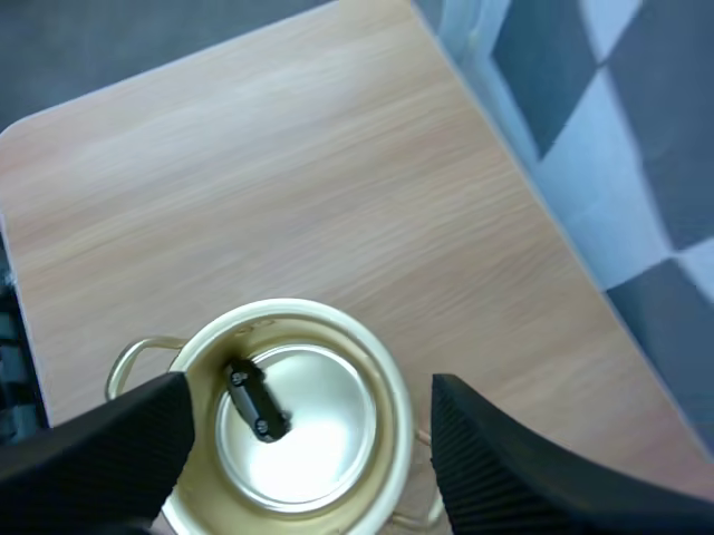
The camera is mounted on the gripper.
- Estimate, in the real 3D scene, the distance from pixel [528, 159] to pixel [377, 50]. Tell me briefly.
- 0.202 meters or so.
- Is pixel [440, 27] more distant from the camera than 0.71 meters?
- No
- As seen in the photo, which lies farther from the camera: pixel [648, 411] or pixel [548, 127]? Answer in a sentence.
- Pixel [548, 127], it's more distant.
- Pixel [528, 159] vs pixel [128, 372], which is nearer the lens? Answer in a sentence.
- That would be pixel [128, 372].
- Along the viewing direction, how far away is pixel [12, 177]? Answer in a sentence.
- I'd estimate 0.396 meters.
